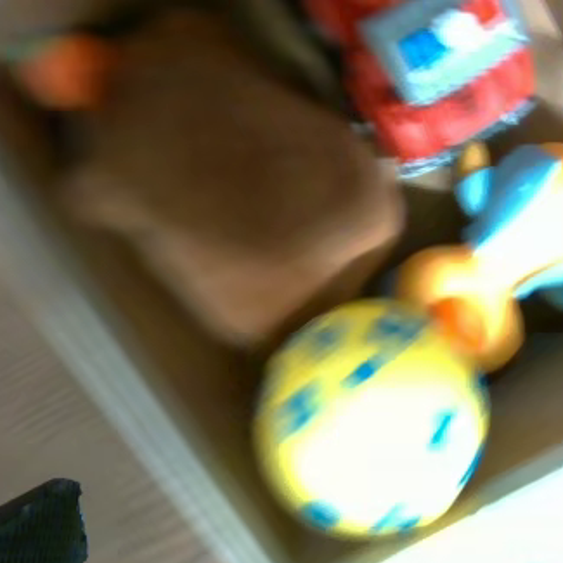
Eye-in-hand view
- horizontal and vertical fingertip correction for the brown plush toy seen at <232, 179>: 31 millimetres to the left; 36 millimetres up
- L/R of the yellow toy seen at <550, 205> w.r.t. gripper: right
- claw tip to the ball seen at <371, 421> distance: 55 millimetres
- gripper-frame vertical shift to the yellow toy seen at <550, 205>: 22 millimetres up
